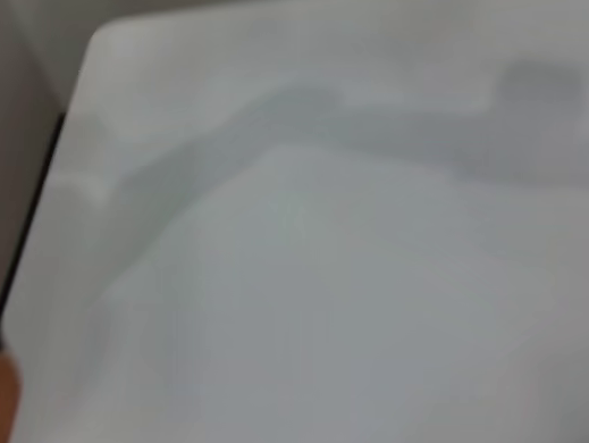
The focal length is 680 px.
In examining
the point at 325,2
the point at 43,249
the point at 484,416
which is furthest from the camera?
the point at 325,2

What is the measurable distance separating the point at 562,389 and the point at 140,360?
20.3cm

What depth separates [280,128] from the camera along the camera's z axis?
47.3 cm

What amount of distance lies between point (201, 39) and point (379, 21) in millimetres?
149

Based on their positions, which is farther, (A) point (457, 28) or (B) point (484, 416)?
(A) point (457, 28)

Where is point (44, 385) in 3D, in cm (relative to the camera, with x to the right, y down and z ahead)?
(-12.8, 8.4, 35.2)

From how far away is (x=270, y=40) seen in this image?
0.560m

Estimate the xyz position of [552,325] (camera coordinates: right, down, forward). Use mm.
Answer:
(123, 50, 332)

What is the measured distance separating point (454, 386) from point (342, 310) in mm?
69

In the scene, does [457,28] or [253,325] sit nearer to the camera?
[253,325]

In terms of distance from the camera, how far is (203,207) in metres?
0.429

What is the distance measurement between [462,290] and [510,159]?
0.108m

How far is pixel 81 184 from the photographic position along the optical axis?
0.466 m

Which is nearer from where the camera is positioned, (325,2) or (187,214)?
(187,214)

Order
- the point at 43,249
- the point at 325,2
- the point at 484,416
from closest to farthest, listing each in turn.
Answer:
the point at 484,416 < the point at 43,249 < the point at 325,2

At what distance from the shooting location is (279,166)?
445mm

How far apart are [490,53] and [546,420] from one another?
0.291 m

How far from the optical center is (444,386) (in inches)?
12.34

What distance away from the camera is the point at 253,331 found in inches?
13.98

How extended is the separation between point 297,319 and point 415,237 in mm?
82

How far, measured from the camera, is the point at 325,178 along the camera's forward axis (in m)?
0.429

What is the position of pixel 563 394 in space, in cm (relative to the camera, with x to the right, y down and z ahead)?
(11.8, 7.6, 30.6)

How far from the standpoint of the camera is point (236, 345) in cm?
35.0
